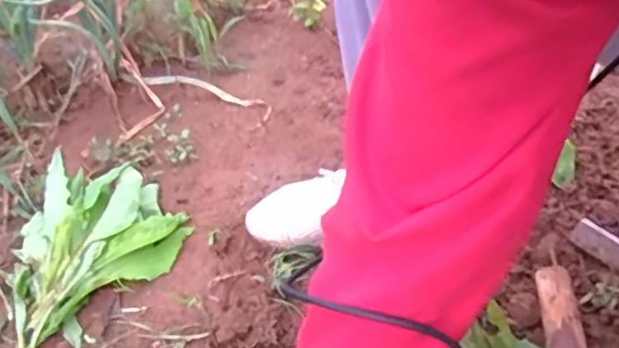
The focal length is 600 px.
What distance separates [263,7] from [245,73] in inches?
7.82

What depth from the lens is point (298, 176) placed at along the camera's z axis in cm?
75.0

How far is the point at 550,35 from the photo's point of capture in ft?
0.76

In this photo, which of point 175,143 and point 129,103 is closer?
point 175,143

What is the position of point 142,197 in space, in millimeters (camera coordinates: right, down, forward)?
(-200, 28, 704)

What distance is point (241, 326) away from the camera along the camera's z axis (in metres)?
0.61

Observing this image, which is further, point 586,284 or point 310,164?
point 310,164

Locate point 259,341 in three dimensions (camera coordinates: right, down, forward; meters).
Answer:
(-0.052, 0.173, 0.609)

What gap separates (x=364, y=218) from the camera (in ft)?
0.99

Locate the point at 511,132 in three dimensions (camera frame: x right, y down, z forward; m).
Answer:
(0.087, -0.018, 0.262)

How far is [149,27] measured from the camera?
95.4 cm

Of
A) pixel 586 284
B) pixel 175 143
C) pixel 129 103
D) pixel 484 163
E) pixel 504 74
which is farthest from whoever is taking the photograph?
pixel 129 103

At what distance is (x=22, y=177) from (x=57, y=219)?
0.533ft

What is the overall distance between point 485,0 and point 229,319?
46.4 centimetres

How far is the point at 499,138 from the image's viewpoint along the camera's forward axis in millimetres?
263

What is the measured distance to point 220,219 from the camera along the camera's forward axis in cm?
70.7

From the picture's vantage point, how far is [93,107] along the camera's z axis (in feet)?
3.08

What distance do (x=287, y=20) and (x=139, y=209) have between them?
499mm

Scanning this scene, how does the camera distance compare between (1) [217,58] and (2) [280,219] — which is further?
(1) [217,58]

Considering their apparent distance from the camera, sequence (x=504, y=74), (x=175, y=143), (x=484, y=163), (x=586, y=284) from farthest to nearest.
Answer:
(x=175, y=143) → (x=586, y=284) → (x=484, y=163) → (x=504, y=74)

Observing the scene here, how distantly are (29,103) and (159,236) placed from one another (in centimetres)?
40.7

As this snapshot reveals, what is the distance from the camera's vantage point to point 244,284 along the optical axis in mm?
665

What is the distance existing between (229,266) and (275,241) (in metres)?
0.06
